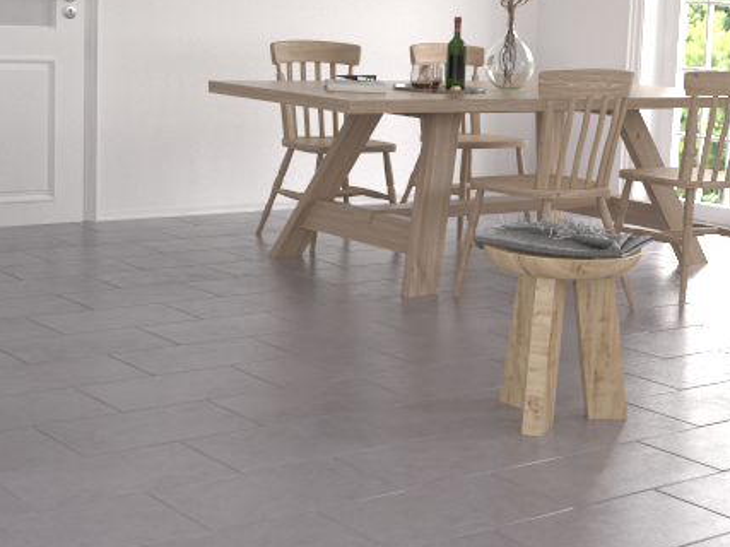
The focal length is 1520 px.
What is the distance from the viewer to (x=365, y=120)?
641 cm

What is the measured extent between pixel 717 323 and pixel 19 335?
95.4 inches

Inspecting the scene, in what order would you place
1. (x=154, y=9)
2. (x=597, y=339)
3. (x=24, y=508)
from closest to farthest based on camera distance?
(x=24, y=508)
(x=597, y=339)
(x=154, y=9)

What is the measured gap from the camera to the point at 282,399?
14.0 feet

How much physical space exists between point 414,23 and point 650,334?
3.45m

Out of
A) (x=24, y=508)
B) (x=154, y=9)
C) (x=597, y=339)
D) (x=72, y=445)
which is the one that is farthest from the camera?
(x=154, y=9)

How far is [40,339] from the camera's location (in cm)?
491

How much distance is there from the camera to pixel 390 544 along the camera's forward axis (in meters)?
3.18

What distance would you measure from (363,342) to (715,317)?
1.43m

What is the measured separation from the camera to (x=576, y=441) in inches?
155

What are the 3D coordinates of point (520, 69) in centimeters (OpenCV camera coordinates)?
(66, -87, 638)

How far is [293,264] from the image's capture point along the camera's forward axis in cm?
637

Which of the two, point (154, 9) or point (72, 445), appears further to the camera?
point (154, 9)

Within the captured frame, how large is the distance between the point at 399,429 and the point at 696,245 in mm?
3080

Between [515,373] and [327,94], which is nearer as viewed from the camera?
[515,373]

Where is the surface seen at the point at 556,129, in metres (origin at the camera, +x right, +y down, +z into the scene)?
(0.90, -0.68, 7.08)

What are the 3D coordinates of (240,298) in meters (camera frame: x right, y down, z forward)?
(-0.45, 0.09, 5.64)

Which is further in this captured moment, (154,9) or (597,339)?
(154,9)

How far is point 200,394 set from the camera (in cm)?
431

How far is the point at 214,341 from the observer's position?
4.95 metres

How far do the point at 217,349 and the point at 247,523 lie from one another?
5.23ft

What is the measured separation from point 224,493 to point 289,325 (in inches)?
69.2

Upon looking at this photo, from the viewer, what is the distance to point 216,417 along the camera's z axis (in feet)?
13.4
